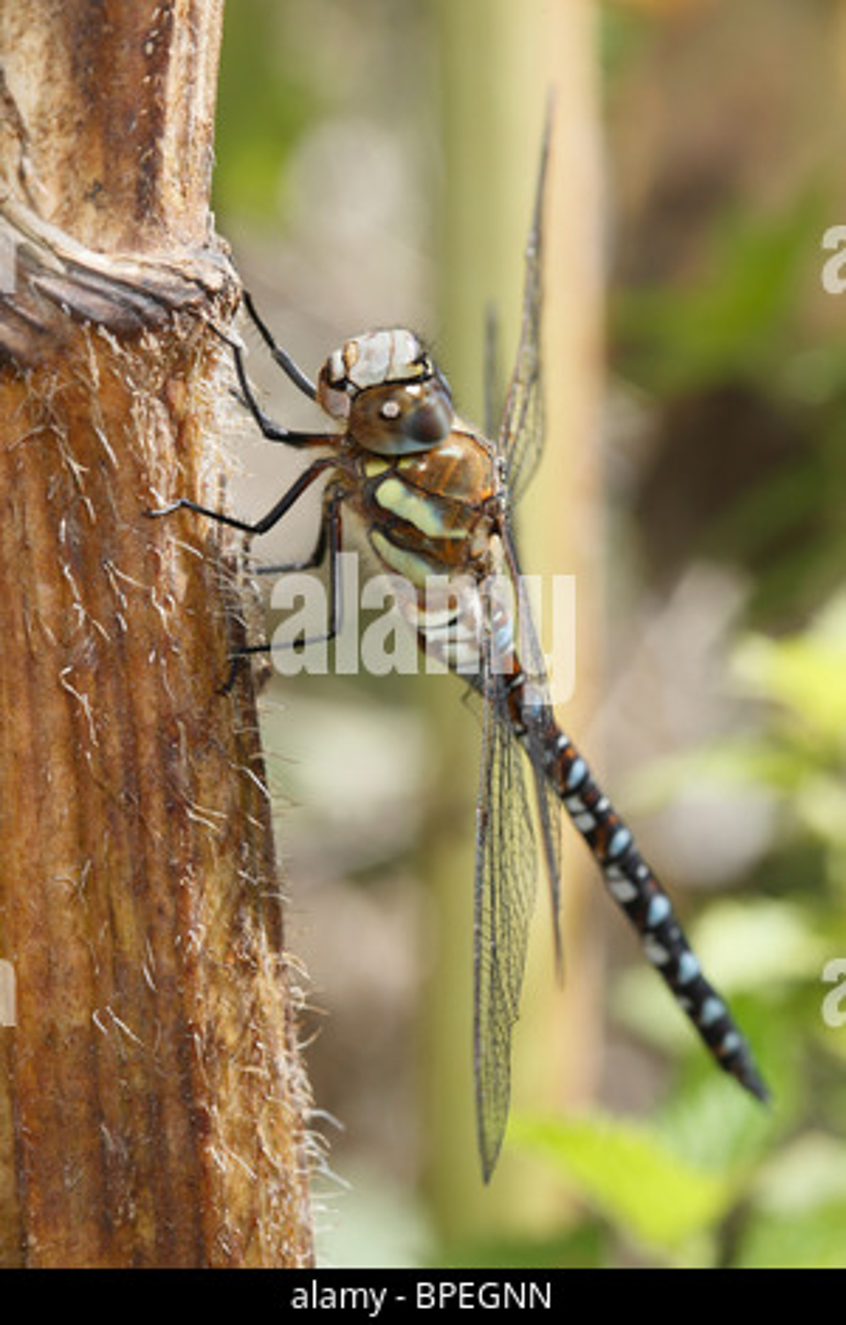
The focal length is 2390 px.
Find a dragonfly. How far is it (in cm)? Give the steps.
Position in the image: (480, 638)
Opposite edges: (370, 334), (743, 1086)
Span in the image = √((743 - 370)² + (1086 - 334)²) = 839 px
True span ≈ 6.0 cm
Depth = focal length · true span / span in the image = 2390 · 6.0 / 839 = 17.1 cm
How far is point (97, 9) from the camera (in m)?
0.125
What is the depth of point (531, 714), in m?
0.183
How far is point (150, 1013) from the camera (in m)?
0.130
